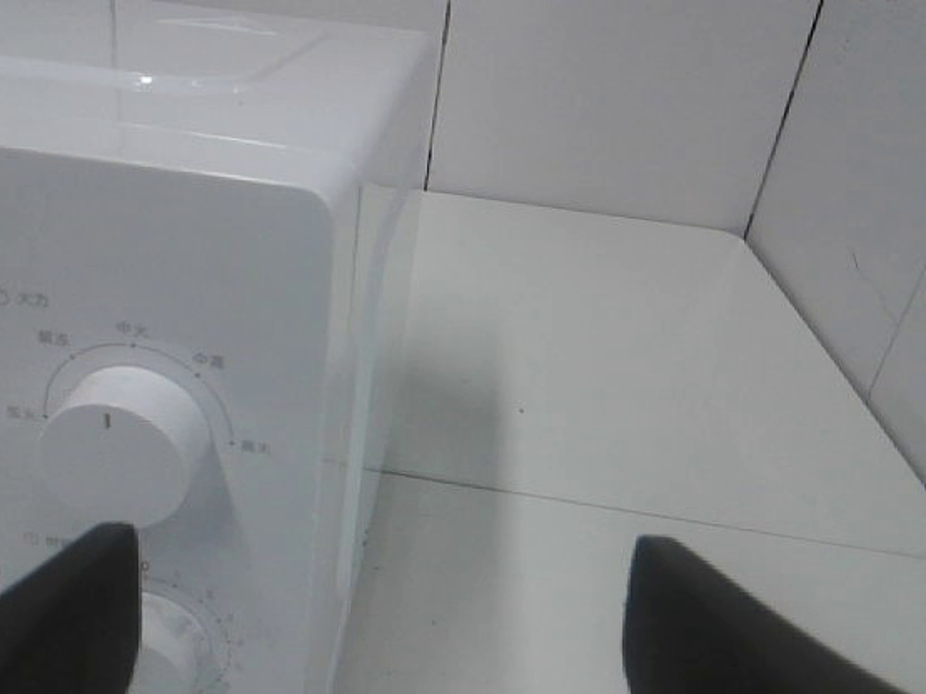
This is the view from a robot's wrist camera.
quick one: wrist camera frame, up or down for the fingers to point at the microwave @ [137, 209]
Up.

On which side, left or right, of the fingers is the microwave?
Left.

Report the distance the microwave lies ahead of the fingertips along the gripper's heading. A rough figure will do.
9 cm.

